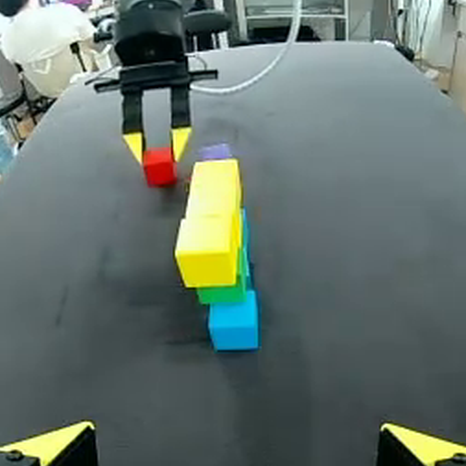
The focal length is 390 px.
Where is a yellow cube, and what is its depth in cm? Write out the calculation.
Position in the image: (207, 242)
Edges: (208, 216), (208, 286)
Apparent span = 286 - 216 = 70 px
Real span ≈ 4.0 cm
Depth = focal length * real span / apparent span = 390 * 4.0 / 70 = 22.3 cm
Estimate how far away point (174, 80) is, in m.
0.369
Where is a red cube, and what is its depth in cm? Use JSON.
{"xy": [157, 159], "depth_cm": 38.0}
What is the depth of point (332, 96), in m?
0.504
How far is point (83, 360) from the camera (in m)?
0.276
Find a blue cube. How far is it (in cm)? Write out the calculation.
Position in the image: (231, 321)
Edges: (209, 320), (256, 320)
Apparent span = 256 - 209 = 47 px
Real span ≈ 3.1 cm
Depth = focal length * real span / apparent span = 390 * 3.1 / 47 = 25.7 cm
